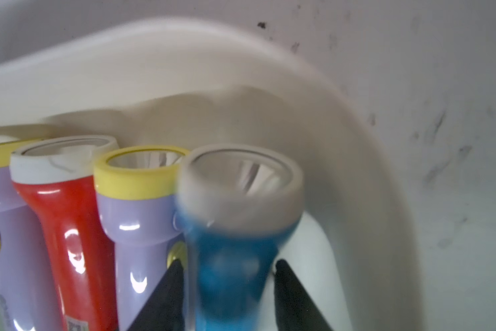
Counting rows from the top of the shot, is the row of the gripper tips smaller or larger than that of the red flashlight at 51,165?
larger
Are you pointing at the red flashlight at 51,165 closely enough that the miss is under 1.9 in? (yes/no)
no
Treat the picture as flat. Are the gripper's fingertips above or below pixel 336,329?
above
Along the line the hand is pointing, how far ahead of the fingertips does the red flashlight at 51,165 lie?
roughly 21 mm
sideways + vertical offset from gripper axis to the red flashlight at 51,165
79 mm to the left, 36 mm up
